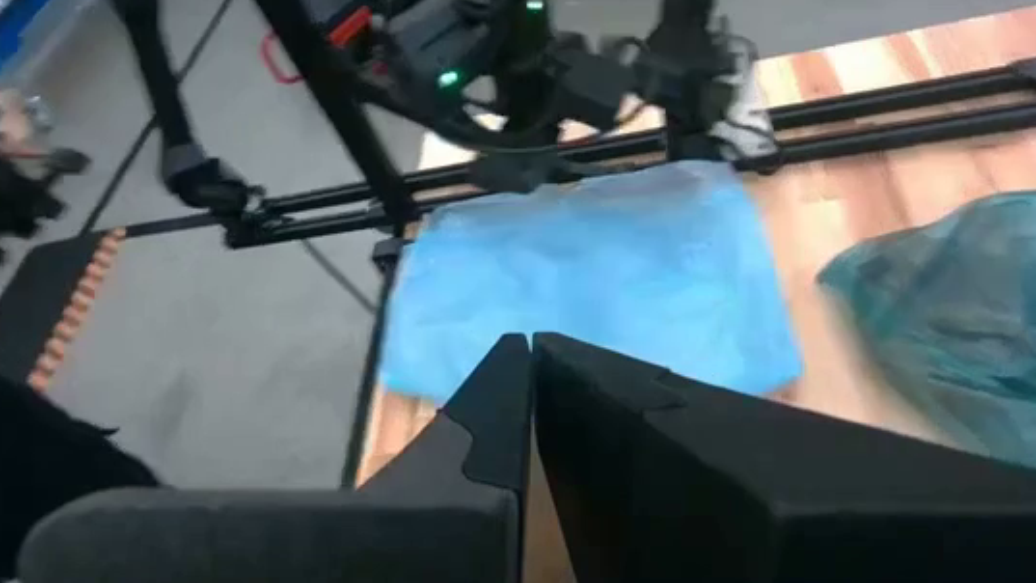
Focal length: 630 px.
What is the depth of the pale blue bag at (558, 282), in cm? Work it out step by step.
Actual span ≈ 40.8 cm
Edges: (393, 287), (775, 276)
Span in pixels = √((775 - 393)² + (287 - 276)²) = 382 px
Distance from the camera = focal length · actual span / span in pixels = 630 · 40.8 / 382 = 67.3 cm
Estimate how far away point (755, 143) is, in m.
0.684
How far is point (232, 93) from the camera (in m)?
2.828
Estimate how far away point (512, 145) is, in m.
0.512
